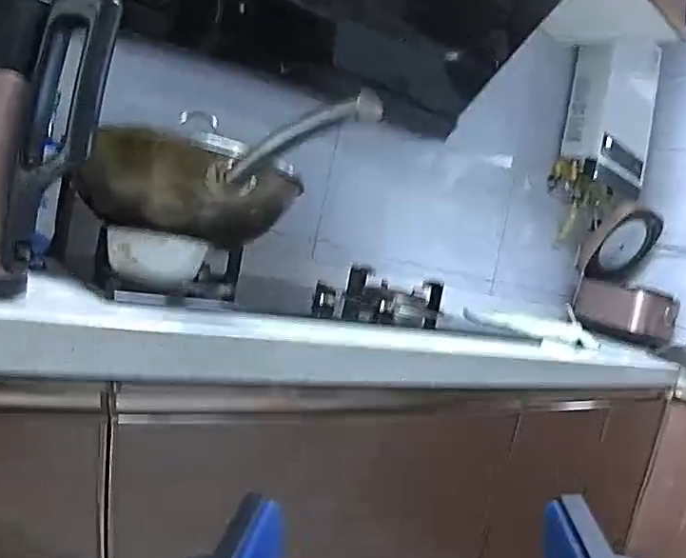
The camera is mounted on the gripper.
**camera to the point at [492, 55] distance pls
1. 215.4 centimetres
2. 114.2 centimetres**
2

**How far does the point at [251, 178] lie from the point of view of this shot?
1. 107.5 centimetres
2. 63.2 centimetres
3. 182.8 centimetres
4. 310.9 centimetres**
2

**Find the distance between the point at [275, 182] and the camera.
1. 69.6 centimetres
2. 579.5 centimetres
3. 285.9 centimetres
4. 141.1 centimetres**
1

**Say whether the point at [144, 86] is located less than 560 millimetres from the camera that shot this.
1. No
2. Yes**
1

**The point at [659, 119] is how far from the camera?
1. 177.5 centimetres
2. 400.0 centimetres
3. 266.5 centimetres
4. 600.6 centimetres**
1

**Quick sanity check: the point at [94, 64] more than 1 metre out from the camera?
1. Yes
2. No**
2

